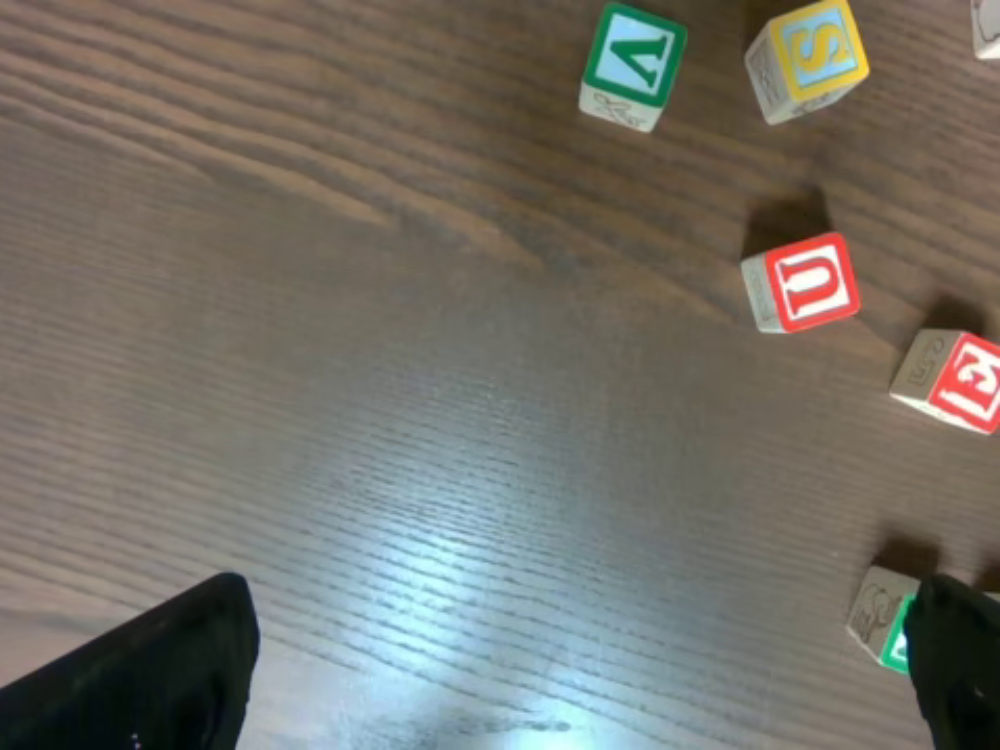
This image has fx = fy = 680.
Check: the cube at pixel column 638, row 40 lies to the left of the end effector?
no
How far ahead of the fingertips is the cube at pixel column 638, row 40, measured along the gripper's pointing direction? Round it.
approx. 19 cm
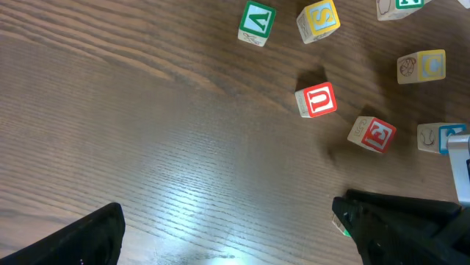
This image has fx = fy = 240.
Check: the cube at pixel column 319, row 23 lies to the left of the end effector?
no
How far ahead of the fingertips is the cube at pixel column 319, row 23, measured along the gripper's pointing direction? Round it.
approx. 19 cm
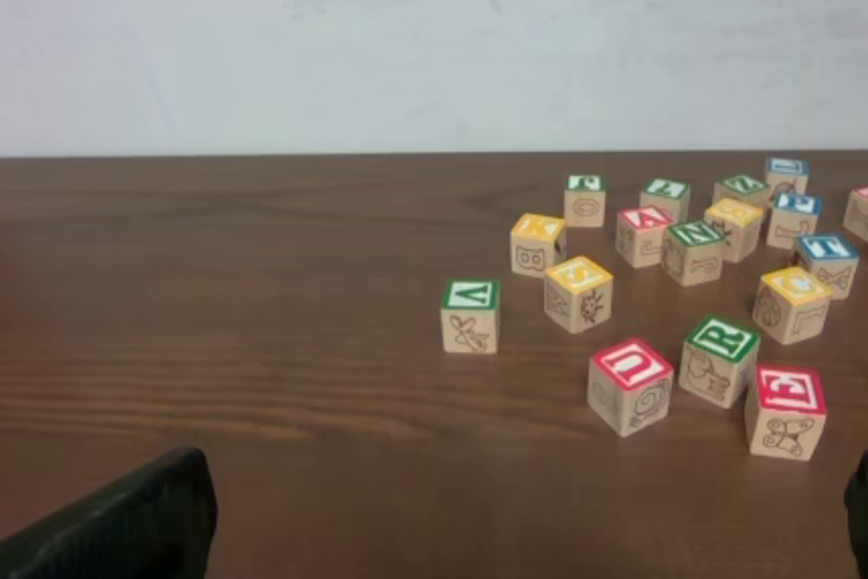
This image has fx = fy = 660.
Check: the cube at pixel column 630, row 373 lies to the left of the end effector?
no
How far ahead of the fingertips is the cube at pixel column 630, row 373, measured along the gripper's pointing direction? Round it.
approx. 18 cm
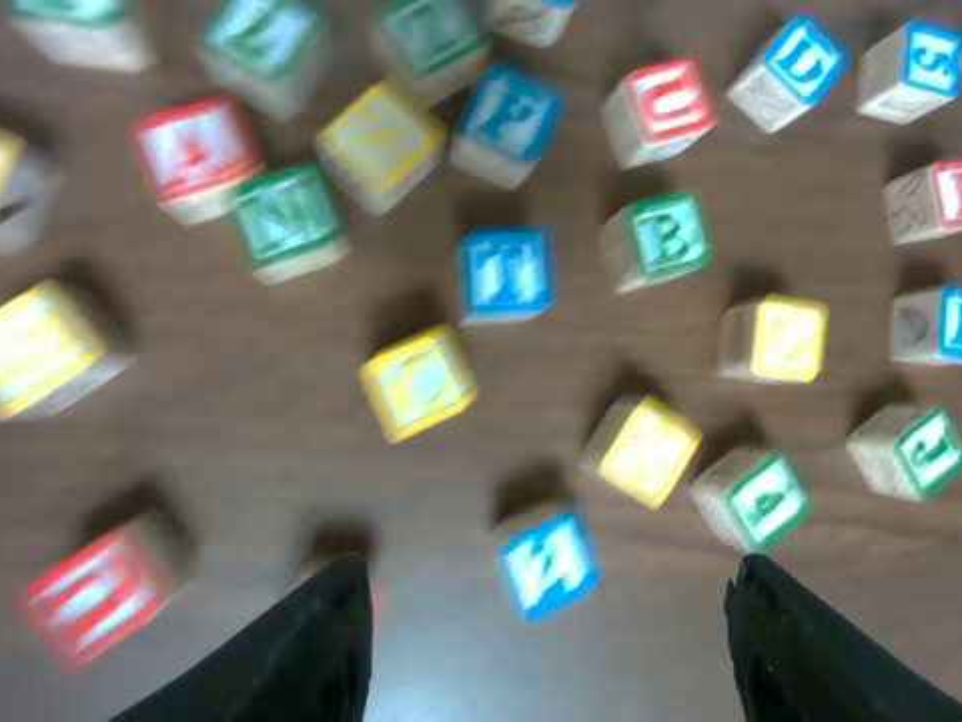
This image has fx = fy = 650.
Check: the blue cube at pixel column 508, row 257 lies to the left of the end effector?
yes
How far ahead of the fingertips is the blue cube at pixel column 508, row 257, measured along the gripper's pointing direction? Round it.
approx. 16 cm
